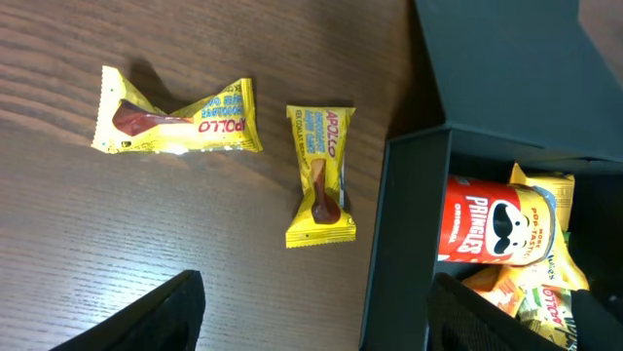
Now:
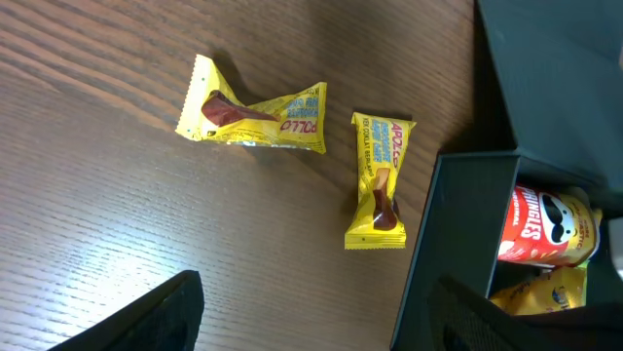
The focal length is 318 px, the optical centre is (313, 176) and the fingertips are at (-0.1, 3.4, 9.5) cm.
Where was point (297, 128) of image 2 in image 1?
[218, 128]
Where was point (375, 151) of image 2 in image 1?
[308, 142]
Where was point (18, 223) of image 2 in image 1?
out of view
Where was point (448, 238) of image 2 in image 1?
[398, 226]
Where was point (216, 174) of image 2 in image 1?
[148, 184]
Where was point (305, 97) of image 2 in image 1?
[222, 95]
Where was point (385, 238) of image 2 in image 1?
[332, 232]
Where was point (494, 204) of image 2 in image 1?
[432, 184]
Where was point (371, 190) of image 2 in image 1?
[311, 183]
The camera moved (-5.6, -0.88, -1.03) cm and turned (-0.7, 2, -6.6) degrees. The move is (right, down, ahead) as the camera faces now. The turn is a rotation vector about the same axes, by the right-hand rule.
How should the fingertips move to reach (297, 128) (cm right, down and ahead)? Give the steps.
Same point in image 1: (218, 128)
Lens distortion: small
Corrected for the turn = (218, 128) rotated by (0.7, -2, 6.6) degrees = (212, 112)
Shift in x = 212 − 297 = -85 px
Pixels from centre = 212 − 313 = -101 px
Depth = (focal length × move right − pixels from centre × move ahead) / shift = (318 × (-5.6) − (-101) × (-1.03)) / (-85) = (-1780.8 − 104.03) / (-85) = -1884.83 / (-85) = 22.2 cm
Right of the camera = (x − centre x) × depth / focal length = (297 − 313) × 22.2 / 318 = -1.1 cm
Down from the camera = (y − centre y) × depth / focal length = (128 − 176) × 22.2 / 318 = -3.4 cm
From the fingertips = (right, down, depth) − fingertips = (-1.1, -3.4, 22.2) − (-0.1, 3.4, 9.5) = (-1.0, -6.8, 12.7) cm
Would closing now pinch that exact spot? no
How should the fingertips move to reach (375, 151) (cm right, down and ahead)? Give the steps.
Same point in image 1: (308, 142)
Lens distortion: small
Corrected for the turn = (308, 142) rotated by (0.7, -2, 6.6) degrees = (301, 137)
Shift in x = 301 − 375 = -74 px
Pixels from centre = 301 − 313 = -12 px
Depth = (focal length × move right − pixels from centre × move ahead) / shift = (318 × (-5.6) − (-12) × (-1.03)) / (-74) = (-1780.8 − 12.36) / (-74) = -1793.16 / (-74) = 24.2 cm
Right of the camera = (x − centre x) × depth / focal length = (375 − 313) × 24.2 / 318 = 4.7 cm
Down from the camera = (y − centre y) × depth / focal length = (151 − 176) × 24.2 / 318 = -1.9 cm
From the fingertips = (right, down, depth) − fingertips = (4.7, -1.9, 24.2) − (-0.1, 3.4, 9.5) = (4.8, -5.3, 14.7) cm
Would closing now pinch that exact spot? no
